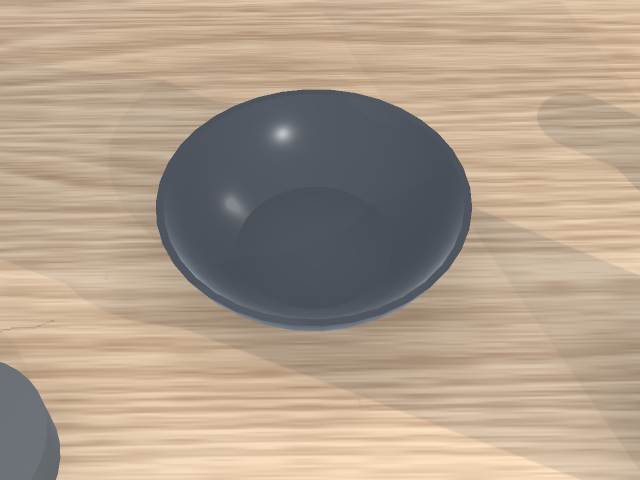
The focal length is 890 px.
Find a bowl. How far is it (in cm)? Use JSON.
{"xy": [313, 209], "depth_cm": 38.1}
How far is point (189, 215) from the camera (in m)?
0.358
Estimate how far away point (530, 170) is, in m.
0.400
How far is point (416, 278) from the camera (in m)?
0.341
